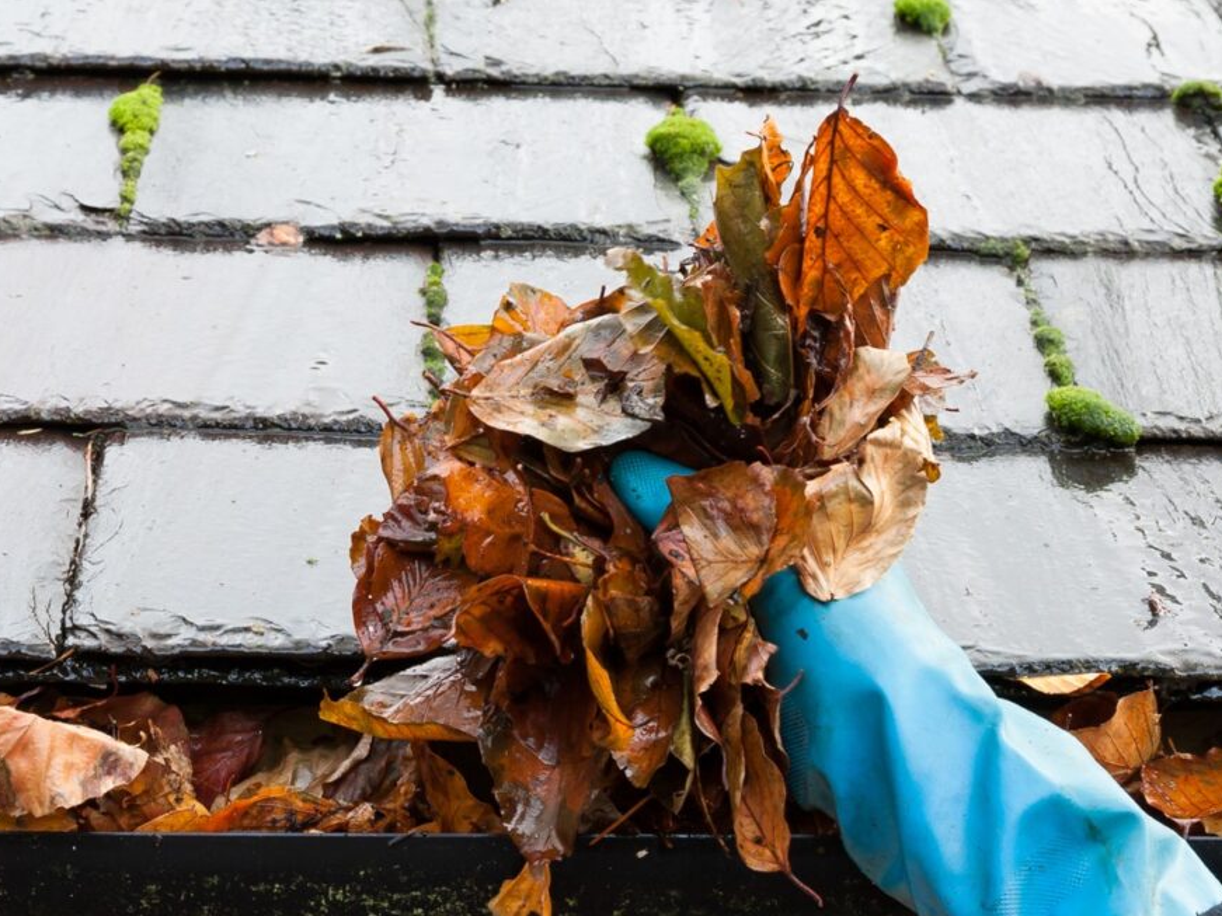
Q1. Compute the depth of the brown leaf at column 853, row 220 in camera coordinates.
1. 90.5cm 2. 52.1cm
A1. 1

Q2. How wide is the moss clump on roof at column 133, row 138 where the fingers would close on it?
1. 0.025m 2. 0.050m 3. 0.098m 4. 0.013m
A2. 1

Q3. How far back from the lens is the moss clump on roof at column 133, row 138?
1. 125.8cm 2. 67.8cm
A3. 1

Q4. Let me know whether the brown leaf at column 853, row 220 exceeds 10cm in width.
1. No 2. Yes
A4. 1

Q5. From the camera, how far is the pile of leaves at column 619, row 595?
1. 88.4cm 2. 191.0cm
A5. 1

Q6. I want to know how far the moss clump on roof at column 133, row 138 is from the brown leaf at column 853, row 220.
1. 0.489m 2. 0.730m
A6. 1

